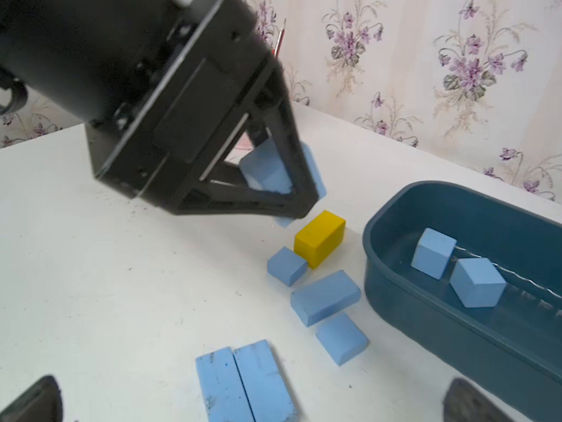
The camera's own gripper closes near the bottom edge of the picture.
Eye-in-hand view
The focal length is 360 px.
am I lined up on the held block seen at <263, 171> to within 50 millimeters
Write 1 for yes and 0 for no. 1
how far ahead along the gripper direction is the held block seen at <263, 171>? 82 millimeters
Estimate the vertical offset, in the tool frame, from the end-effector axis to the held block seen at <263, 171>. up 25 millimeters
